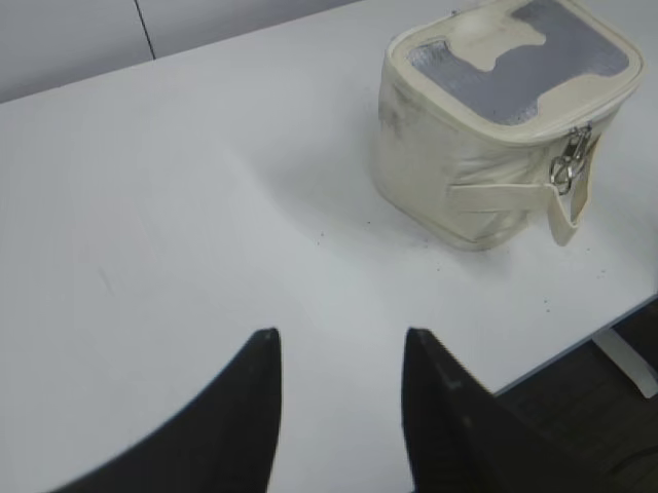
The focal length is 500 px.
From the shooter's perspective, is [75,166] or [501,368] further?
[75,166]

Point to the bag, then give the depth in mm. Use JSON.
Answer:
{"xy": [443, 175], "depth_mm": 392}

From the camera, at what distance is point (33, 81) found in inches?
25.49

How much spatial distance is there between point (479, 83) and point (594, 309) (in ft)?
0.653

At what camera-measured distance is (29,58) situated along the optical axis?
0.627 m

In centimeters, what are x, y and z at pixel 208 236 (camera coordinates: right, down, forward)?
(-11.1, 0.6, 46.3)

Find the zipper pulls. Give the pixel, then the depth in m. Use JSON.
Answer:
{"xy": [567, 164], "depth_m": 0.379}

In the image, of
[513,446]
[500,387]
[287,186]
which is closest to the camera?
[513,446]

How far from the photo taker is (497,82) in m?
0.375

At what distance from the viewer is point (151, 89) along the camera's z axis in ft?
2.041

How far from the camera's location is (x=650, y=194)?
480 millimetres

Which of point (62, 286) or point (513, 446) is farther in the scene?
point (62, 286)

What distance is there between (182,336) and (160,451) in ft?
1.123

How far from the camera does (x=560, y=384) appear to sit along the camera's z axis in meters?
0.447

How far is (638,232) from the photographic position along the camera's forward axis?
451mm

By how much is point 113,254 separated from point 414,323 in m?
0.270

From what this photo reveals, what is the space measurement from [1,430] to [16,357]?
0.057m

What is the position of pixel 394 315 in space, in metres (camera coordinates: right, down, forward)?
(0.052, 0.069, 0.403)

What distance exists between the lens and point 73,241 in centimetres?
46.3
